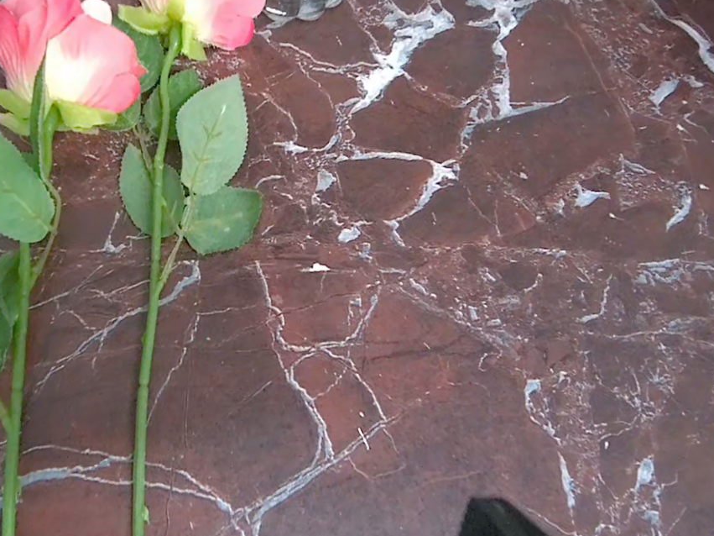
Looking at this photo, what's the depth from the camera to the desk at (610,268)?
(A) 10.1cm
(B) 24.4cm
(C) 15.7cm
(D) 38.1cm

D

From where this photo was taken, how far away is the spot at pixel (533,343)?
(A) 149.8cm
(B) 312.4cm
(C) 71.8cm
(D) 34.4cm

D

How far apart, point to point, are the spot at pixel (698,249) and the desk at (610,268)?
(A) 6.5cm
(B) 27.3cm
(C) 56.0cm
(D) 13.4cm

A

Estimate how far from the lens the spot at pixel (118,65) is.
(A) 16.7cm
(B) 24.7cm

B

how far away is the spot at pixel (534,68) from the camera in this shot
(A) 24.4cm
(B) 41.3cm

B

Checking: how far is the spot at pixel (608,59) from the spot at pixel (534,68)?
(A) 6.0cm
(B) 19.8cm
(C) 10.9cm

A

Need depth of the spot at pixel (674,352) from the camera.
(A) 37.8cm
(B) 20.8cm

A

